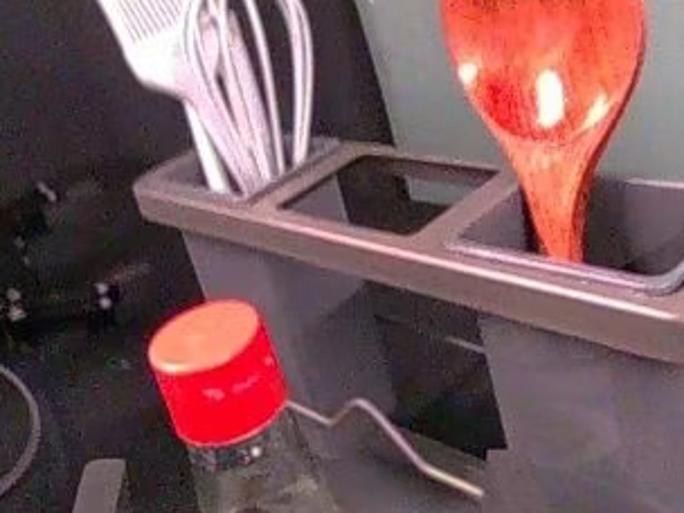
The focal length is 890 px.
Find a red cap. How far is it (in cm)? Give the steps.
Location: (214, 363)
Endpoints: (194, 310), (242, 438)
Span in the image = √((242 - 194)² + (438 - 310)²) = 137 px
Actual span ≈ 3.4 cm
Depth = focal length · actual span / span in the image = 890 · 3.4 / 137 = 22.1 cm
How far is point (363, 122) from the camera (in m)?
1.051
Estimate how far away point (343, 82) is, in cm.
102.9
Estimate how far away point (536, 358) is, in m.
0.243
